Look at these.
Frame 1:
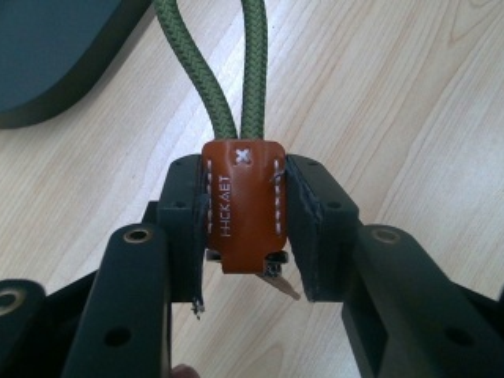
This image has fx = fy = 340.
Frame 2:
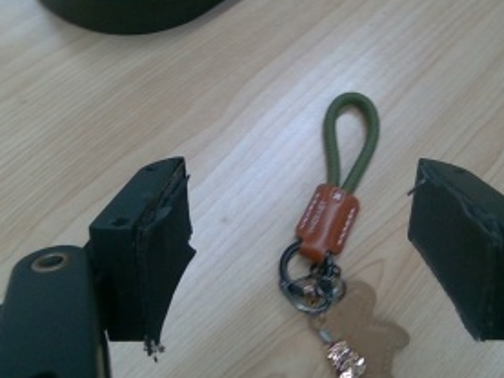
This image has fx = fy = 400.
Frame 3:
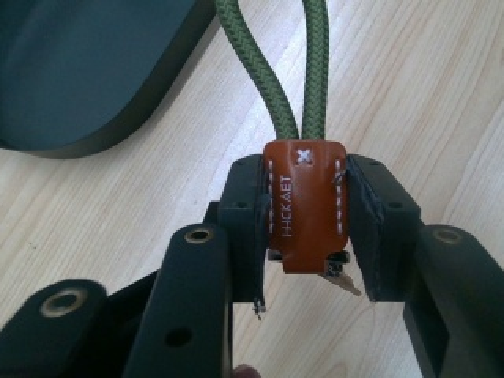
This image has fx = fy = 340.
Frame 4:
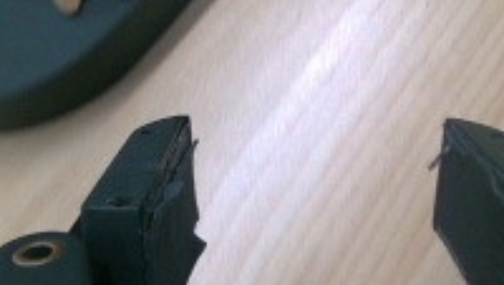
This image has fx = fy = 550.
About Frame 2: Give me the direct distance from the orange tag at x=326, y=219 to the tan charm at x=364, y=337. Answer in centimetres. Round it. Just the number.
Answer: 6
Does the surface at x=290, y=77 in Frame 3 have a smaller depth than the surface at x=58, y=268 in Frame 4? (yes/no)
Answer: No
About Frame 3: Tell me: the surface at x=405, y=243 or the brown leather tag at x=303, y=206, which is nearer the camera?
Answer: surface at x=405, y=243
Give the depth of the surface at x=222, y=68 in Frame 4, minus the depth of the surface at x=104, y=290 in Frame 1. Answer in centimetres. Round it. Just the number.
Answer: 16
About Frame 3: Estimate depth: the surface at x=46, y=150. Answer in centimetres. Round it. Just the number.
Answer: 21
